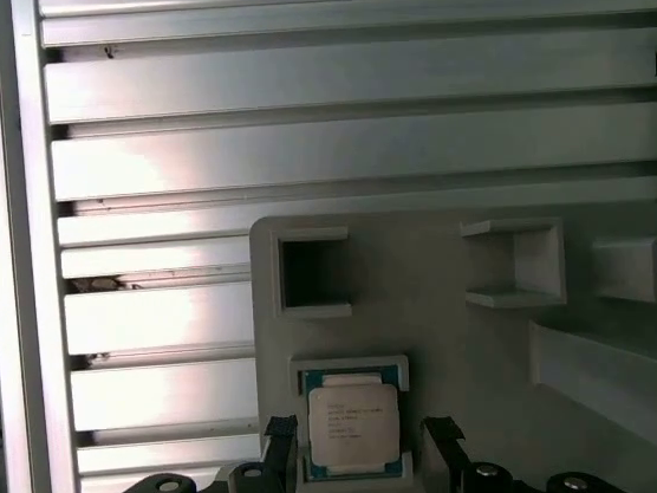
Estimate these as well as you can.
How far does the camera sit from the cpu at x=353, y=428?
(a) 220 mm (b) 1365 mm (c) 405 mm (d) 743 mm
(a)
Checking: how far is the surface at x=179, y=95 from my camera right now?
(a) 241 mm (b) 426 mm (c) 753 mm (d) 1330 mm
(a)
More than 600 mm between the camera and the surface at x=425, y=49?
(a) Yes (b) No
(b)
Give me the depth of the surface at x=329, y=364.
(a) 223 mm (b) 334 mm (c) 148 mm
(a)
